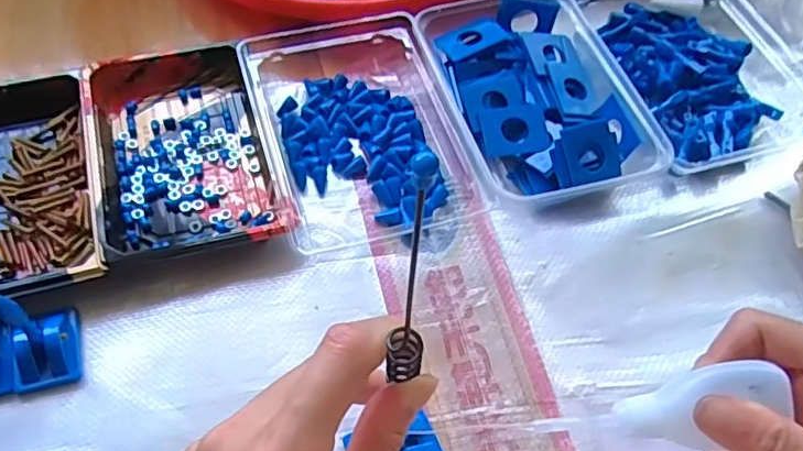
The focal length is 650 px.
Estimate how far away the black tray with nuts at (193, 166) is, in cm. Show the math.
Opposite edges: (172, 53), (201, 247)
Real size ≈ 12.3 cm
Size in pixels = √((201 − 172)² + (247 − 53)²) = 196 px
Distance from the camera = focal length × real size / size in pixels = 650 × 12.3 / 196 = 40.8 cm
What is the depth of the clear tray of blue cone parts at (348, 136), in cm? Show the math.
Opposite edges: (365, 20), (435, 257)
Real size ≈ 15.8 cm
Size in pixels = √((435 − 365)² + (257 − 20)²) = 247 px
Distance from the camera = focal length × real size / size in pixels = 650 × 15.8 / 247 = 41.6 cm
